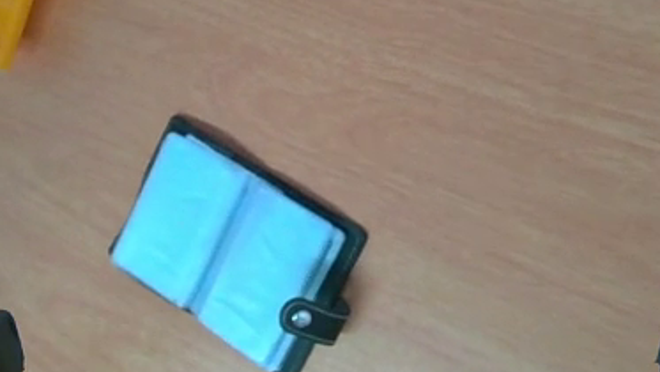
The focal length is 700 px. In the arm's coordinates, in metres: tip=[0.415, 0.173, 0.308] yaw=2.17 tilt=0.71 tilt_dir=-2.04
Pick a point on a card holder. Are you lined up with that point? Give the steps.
Card holder: at (239, 252)
Going straight down, the gripper lands at: (557, 249)
Gap right in the picture: about -0.185 m
Gap up in the picture: about -0.005 m
Picture right, in the arm's axes = (cos(yaw), sin(yaw)) = (cos(2.17), sin(2.17)) = (-0.564, 0.826)
Picture up, in the arm's axes = (-sin(yaw), cos(yaw)) = (-0.826, -0.564)
Move = gap right * picture right + gap up * picture up = -0.185 * (-0.564, 0.826) + (-0.005) * (-0.826, -0.564) = (0.108, -0.150) m
New position = tip + move = (0.415, 0.173) + (0.108, -0.150) = (0.523, 0.023) m
Length of the move = sqrt(0.108^2 + (-0.150)^2) = 0.185 m
Lined up (within 0.02 m)? 0.185 >= 0.02, so no
